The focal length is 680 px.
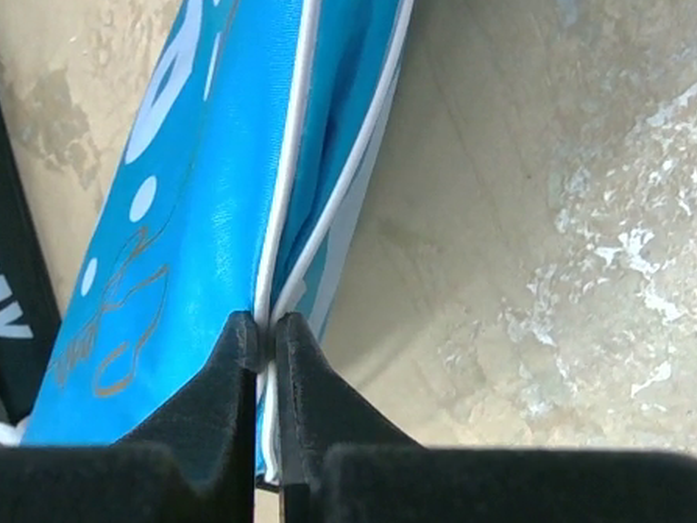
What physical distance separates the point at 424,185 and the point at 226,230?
17.6 centimetres

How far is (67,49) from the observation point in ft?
1.370

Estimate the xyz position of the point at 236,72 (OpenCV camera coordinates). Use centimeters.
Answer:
(-2.8, -4.7, 16.6)

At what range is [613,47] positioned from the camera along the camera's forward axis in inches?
9.91

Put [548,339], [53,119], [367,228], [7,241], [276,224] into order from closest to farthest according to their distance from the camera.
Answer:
[276,224] < [548,339] < [367,228] < [53,119] < [7,241]

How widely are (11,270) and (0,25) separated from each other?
0.203m

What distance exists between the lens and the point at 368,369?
408mm

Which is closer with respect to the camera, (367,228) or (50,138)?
(367,228)

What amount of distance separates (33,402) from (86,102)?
1.072ft

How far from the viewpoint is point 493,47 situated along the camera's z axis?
27.4 cm

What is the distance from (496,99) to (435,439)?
0.690 feet

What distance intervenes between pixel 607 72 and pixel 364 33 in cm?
13.7

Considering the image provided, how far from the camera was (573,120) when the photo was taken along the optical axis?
273 millimetres

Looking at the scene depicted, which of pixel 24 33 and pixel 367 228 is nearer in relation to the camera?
pixel 367 228

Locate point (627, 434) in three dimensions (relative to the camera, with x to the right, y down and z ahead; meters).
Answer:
(0.129, 0.081, 0.331)

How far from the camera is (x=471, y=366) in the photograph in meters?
0.363

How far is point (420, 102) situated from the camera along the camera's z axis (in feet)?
0.995

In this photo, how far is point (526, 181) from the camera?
29.5 centimetres

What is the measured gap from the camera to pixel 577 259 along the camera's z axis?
301mm

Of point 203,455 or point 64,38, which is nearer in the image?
point 203,455

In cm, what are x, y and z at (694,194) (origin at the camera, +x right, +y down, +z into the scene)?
(12.6, -2.5, 26.2)

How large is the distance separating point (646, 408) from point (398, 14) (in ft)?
0.771

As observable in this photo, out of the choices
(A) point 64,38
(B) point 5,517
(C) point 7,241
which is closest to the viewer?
(B) point 5,517
